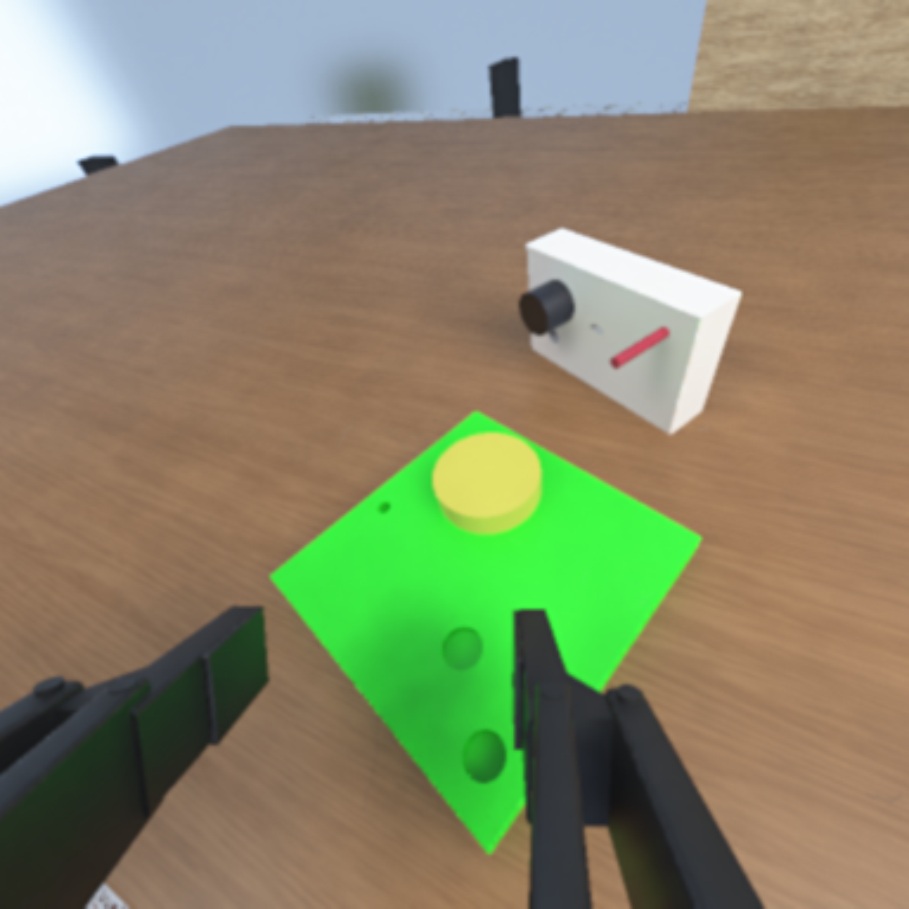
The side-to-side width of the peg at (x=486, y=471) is 48 millimeters.
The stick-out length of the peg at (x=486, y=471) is 13 millimeters.
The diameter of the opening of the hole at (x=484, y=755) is 14 millimeters.
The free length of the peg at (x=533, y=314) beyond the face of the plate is 20 millimeters.
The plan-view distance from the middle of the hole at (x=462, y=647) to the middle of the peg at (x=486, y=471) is 72 millimeters.
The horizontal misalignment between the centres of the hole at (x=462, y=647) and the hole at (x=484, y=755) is 33 millimeters.
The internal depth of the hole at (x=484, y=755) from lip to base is 7 millimeters.
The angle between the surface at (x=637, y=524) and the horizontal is 0 deg.
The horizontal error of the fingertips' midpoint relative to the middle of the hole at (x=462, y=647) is 18 millimeters.
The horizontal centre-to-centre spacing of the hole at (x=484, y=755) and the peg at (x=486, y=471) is 104 millimeters.
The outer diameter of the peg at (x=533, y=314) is 25 millimeters.
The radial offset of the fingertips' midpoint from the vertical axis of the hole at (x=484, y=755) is 33 millimeters.
